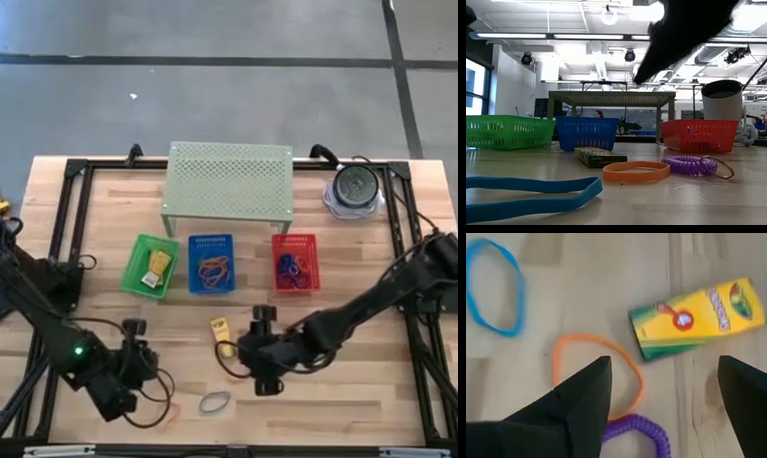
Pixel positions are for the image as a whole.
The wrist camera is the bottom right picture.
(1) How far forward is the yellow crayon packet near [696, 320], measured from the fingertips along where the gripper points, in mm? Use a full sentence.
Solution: Along where the gripper points, the separation between its tips and the yellow crayon packet near [696, 320] is 79 mm.
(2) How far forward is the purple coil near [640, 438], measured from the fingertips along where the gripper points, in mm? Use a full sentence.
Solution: Along where the gripper points, the separation between its tips and the purple coil near [640, 438] is 37 mm.
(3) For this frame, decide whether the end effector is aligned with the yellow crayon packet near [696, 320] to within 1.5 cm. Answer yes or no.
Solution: No
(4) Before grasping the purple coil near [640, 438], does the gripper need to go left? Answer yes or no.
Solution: Yes
